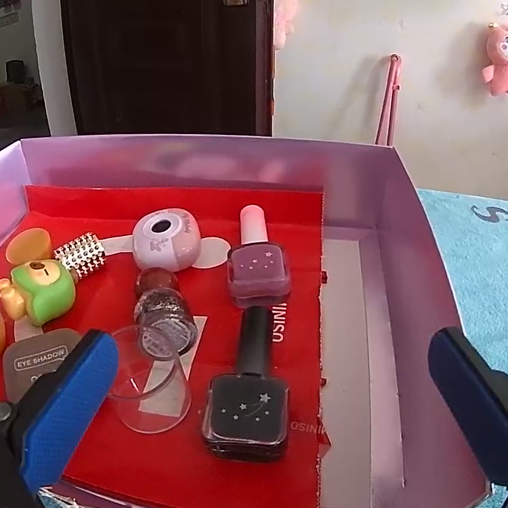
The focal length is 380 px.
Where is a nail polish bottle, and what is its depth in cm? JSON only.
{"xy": [258, 273], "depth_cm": 20.5}
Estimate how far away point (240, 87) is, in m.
0.884
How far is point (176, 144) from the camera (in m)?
0.258
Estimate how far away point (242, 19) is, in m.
0.778
